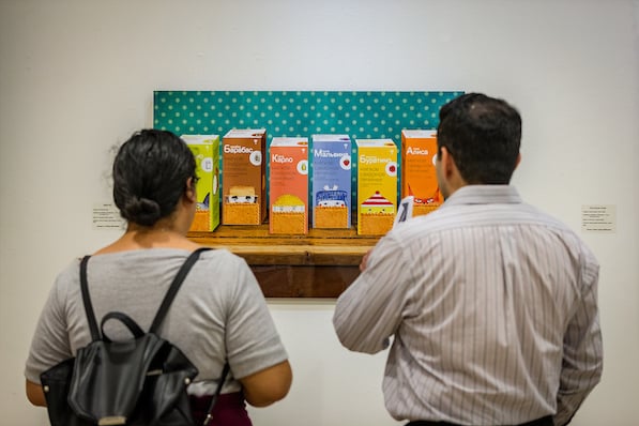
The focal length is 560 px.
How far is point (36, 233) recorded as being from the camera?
2.50m

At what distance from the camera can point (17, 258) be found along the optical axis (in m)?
2.51

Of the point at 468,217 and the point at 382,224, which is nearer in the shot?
the point at 468,217

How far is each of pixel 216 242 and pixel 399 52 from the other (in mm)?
1118

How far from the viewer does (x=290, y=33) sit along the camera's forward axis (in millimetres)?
2416

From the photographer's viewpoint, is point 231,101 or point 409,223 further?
point 231,101

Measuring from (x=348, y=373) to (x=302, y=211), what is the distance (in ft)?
2.45

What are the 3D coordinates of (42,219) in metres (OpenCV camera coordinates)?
(-1.23, 0.03, 2.50)

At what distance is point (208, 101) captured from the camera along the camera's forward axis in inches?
95.1

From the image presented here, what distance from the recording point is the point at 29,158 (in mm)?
2488

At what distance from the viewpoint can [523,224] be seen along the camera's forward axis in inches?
52.1

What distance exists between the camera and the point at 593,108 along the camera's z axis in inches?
95.8

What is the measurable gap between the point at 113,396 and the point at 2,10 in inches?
80.0

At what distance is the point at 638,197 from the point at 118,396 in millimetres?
2269

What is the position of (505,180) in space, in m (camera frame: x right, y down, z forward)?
(0.45, -0.08, 1.36)

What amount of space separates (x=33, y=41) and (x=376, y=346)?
2.04m

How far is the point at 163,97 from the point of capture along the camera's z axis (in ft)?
7.92

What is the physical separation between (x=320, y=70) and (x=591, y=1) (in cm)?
120

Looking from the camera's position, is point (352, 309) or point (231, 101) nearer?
point (352, 309)

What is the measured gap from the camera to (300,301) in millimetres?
2395

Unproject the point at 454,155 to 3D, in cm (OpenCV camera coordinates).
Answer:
(33, -14, 137)
